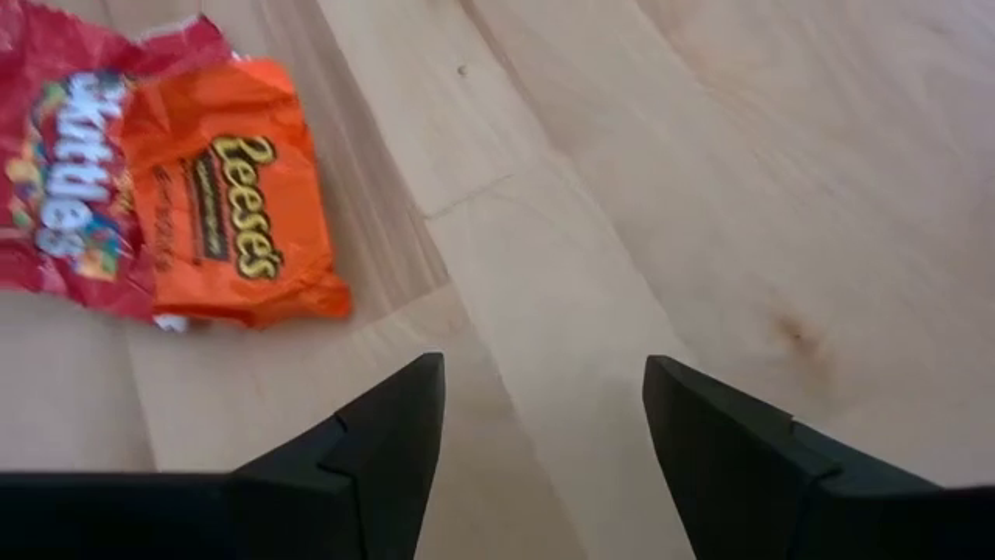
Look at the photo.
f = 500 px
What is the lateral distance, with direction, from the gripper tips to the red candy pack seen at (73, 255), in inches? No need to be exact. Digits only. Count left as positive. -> 5
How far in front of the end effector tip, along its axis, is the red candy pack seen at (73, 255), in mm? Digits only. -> 32
